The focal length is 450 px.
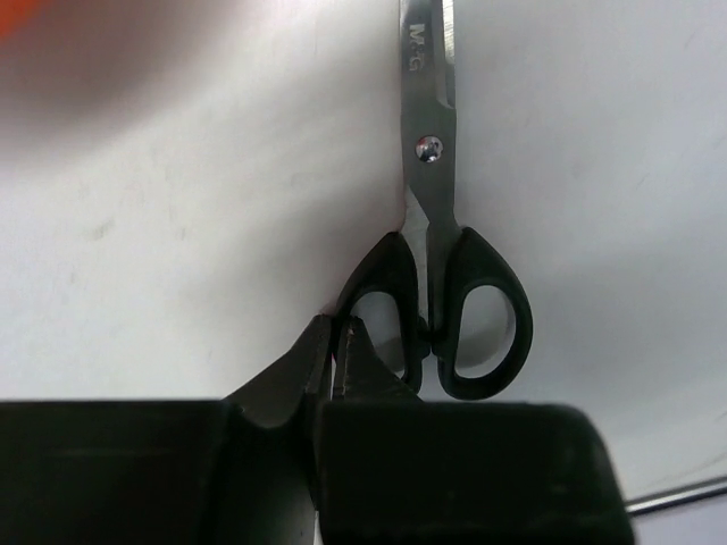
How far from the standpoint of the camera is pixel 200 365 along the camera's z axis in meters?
0.160

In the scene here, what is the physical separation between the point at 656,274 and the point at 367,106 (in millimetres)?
105

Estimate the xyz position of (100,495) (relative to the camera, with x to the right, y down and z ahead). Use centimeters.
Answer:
(-1.8, 1.5, 3.0)

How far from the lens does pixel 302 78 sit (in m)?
0.111

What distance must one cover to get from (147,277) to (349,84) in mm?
86

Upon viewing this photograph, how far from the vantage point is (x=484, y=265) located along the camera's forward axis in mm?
131

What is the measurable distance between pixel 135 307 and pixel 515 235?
123 millimetres

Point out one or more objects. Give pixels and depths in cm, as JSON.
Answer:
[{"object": "black-handled scissors", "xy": [429, 148], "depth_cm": 11.8}]

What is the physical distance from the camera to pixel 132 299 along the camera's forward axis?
146 millimetres

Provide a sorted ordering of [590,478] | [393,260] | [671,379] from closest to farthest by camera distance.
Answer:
[590,478] < [393,260] < [671,379]

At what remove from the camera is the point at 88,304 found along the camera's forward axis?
0.147 meters

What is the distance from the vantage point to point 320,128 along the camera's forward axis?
0.117m

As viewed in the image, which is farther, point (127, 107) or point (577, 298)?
point (577, 298)

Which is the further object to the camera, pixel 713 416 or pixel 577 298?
pixel 713 416

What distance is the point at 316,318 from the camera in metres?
0.141

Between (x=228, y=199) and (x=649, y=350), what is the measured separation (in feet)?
0.493

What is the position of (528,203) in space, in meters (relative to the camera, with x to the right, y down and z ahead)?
(0.050, -0.021, 0.128)

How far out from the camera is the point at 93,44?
10.8 cm
